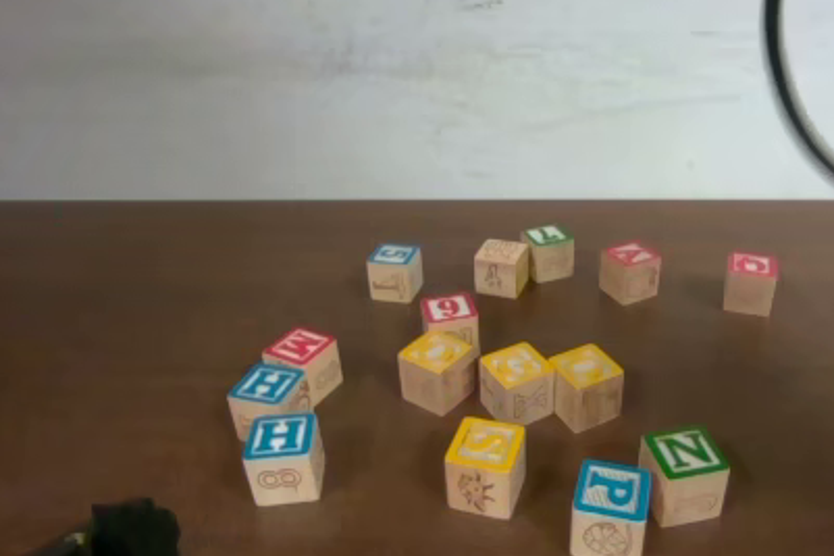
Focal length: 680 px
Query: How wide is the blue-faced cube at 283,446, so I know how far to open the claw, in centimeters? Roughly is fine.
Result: 3cm
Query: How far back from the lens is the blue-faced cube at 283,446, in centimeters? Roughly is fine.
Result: 31cm
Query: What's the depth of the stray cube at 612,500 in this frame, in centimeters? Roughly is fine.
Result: 28cm
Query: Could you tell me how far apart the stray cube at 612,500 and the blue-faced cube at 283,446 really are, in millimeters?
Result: 148mm
